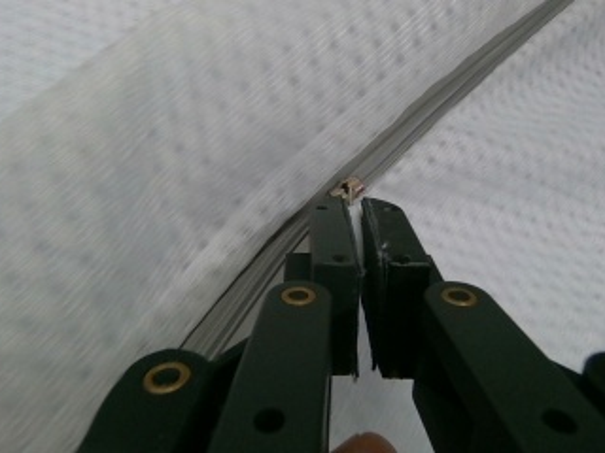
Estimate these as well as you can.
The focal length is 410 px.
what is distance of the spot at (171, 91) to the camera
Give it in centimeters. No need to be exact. 12
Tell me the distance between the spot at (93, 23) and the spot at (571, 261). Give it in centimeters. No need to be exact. 19
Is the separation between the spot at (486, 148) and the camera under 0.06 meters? No
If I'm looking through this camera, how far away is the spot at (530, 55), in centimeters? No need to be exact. 16
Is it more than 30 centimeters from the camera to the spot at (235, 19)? No
